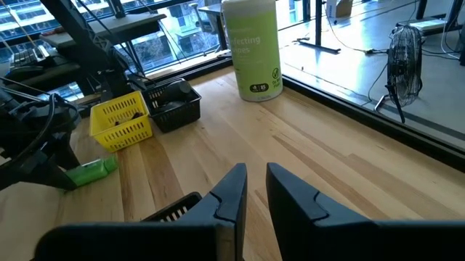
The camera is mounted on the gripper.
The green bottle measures 32 mm across.
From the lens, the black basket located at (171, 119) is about 483 mm away.
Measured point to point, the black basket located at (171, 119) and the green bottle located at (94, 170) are 166 mm apart.
